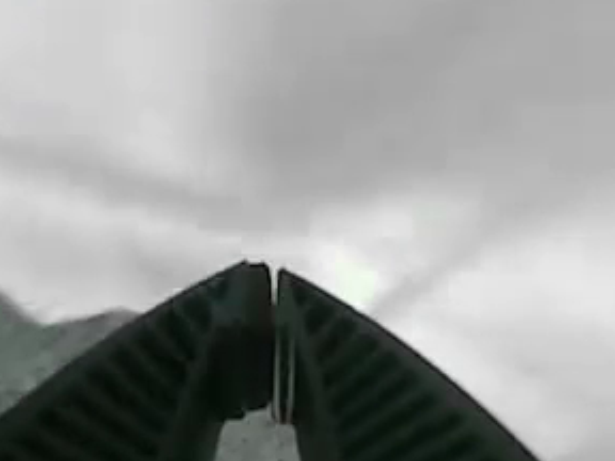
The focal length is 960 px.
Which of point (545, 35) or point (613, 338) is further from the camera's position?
point (613, 338)

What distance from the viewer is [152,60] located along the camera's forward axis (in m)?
0.14

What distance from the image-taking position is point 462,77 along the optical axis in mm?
138

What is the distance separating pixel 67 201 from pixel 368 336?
59 millimetres

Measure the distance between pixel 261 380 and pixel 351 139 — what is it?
0.126ft

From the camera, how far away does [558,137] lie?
142 millimetres

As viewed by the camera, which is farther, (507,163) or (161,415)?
(507,163)

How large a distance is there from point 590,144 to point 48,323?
9.3 centimetres

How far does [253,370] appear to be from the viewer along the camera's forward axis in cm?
12.3

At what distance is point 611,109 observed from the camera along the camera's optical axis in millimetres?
140

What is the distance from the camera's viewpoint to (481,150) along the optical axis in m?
0.14

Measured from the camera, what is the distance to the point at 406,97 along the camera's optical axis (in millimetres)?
139

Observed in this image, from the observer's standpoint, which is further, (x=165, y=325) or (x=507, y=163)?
(x=507, y=163)

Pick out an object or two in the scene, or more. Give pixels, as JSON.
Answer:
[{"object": "white shirt", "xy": [481, 50]}]

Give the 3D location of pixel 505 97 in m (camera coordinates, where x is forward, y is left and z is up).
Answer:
(0.139, -0.029, 0.020)

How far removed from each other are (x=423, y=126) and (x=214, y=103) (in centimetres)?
3.1

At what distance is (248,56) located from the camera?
5.37 inches

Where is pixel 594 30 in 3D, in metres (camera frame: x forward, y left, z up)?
(0.134, -0.041, 0.028)
